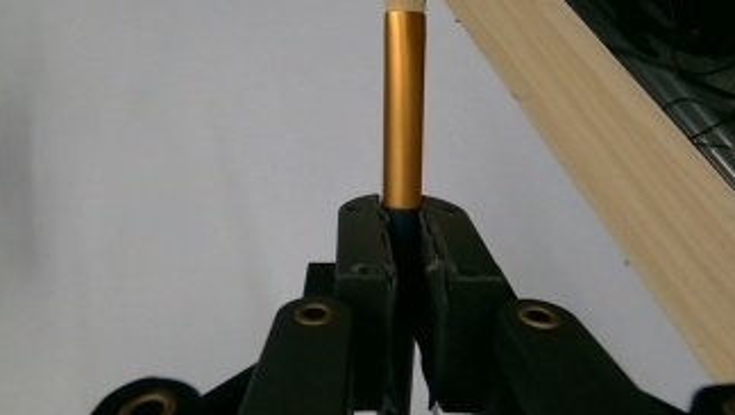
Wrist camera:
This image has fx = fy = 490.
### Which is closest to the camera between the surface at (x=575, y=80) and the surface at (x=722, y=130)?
The surface at (x=575, y=80).

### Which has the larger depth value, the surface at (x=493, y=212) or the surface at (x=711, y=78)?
The surface at (x=711, y=78).

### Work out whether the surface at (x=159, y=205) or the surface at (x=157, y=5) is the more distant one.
The surface at (x=157, y=5).

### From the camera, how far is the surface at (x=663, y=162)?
328 mm.

